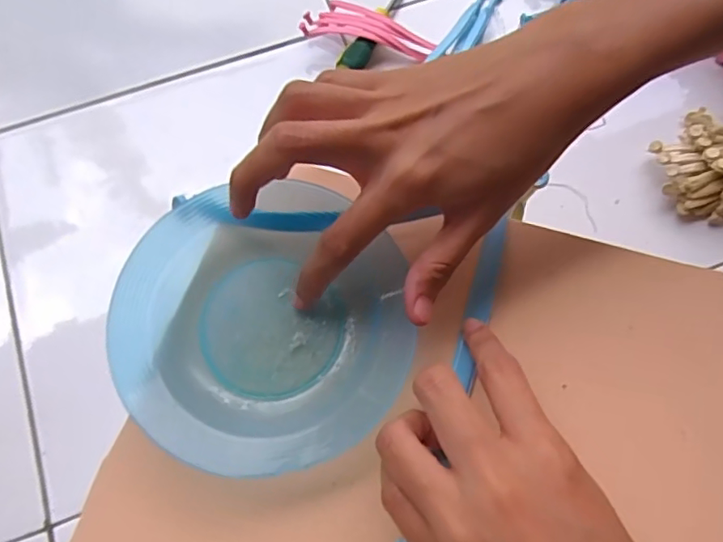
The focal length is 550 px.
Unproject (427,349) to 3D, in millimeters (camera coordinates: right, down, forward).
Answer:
(30, 36, 253)

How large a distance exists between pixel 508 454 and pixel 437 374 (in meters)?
0.037

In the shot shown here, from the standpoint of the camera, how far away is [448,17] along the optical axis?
2.064 ft

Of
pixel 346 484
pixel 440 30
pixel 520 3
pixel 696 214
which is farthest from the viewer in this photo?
pixel 520 3

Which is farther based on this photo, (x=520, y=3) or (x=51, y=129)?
(x=520, y=3)

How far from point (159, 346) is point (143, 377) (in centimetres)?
1.5

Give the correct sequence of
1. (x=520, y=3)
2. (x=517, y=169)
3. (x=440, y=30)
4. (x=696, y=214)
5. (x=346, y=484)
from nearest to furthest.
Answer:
(x=517, y=169), (x=346, y=484), (x=696, y=214), (x=440, y=30), (x=520, y=3)

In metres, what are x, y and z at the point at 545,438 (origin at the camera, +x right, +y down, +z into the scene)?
(0.063, 0.057, 0.188)

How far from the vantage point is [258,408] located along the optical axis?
0.804 ft

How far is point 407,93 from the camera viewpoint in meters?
0.228

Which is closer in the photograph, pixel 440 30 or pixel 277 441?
pixel 277 441

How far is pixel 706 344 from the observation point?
0.255 metres

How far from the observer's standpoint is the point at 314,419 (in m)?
0.237

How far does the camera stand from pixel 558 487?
0.584ft

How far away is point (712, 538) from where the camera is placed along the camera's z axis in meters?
0.225

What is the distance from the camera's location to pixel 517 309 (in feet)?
0.864

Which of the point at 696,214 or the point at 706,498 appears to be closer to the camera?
the point at 706,498

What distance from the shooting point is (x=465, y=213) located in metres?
0.225

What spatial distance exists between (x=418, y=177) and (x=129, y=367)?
146mm

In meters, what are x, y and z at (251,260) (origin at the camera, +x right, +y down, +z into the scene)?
(-0.054, -0.005, 0.270)

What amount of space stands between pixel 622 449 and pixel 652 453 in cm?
1.3

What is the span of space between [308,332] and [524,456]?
0.374 feet

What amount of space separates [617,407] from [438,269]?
107 millimetres
